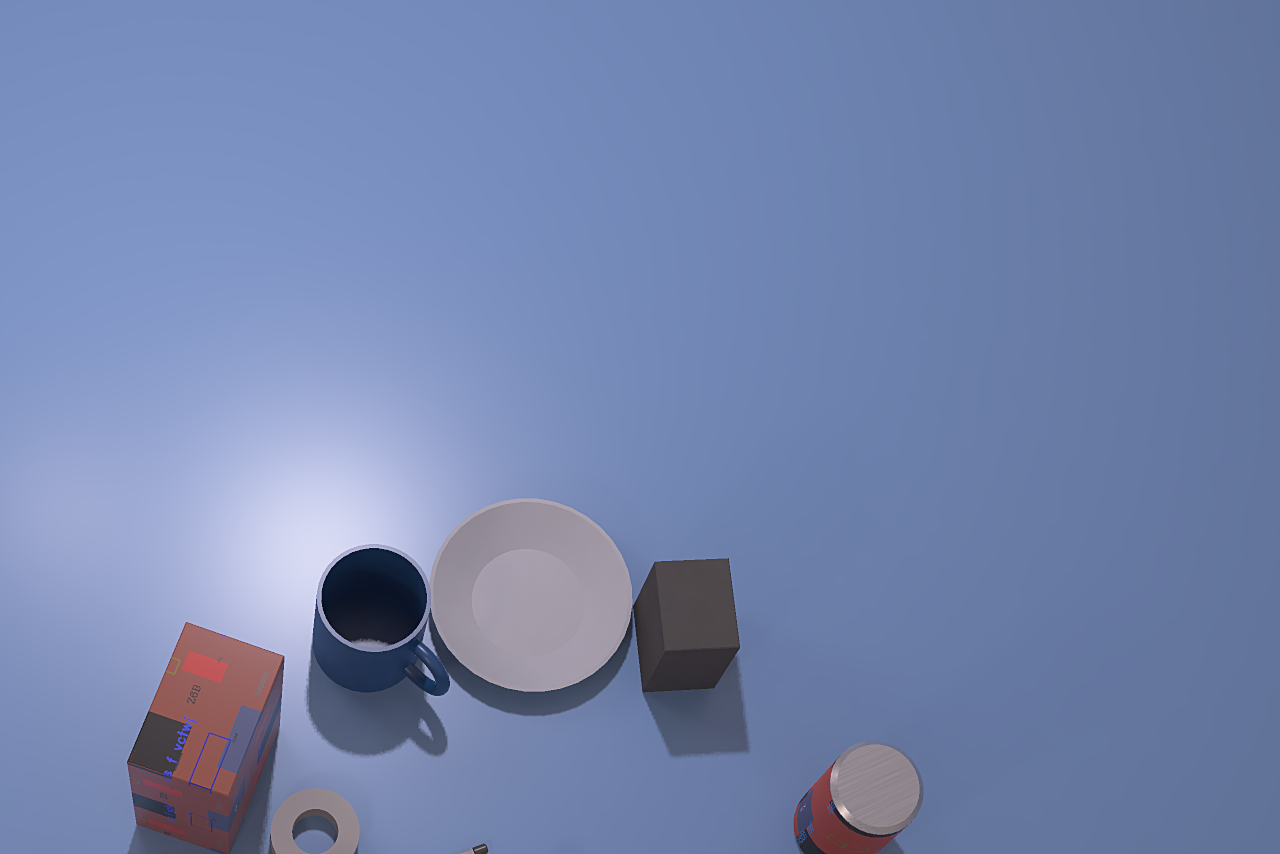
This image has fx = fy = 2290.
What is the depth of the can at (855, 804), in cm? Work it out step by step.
Actual size ≈ 6.2 cm
Endpoints: (825, 773), (890, 839)
Apparent size = √((890 - 825)² + (839 - 773)²) = 93 px
Depth = focal length · actual size / apparent size = 2290 · 6.2 / 93 = 152.7 cm
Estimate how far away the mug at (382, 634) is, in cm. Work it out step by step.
Actual size ≈ 10.9 cm
Endpoints: (379, 690), (387, 546)
Apparent size = √((387 - 379)² + (690 - 546)²) = 144 px
Depth = focal length · actual size / apparent size = 2290 · 10.9 / 144 = 173.3 cm
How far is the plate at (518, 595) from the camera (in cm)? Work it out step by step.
Actual size ≈ 14.8 cm
Endpoints: (431, 595), (631, 595)
Apparent size = 631 - 431 = 200 px
Depth = focal length · actual size / apparent size = 2290 · 14.8 / 200 = 169.5 cm
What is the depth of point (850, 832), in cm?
156.9
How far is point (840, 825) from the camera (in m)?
1.571
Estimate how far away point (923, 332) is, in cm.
185.6
